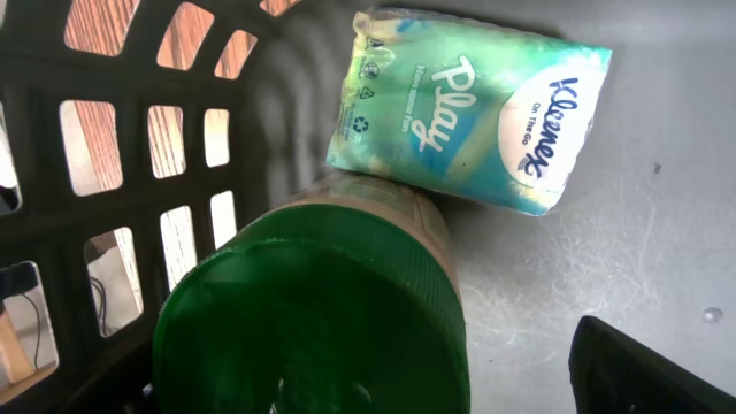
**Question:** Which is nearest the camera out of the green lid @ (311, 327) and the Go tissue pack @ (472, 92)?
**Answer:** green lid

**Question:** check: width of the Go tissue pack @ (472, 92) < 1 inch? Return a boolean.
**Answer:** false

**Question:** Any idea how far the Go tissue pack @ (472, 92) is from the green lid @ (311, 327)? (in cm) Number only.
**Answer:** 7.9

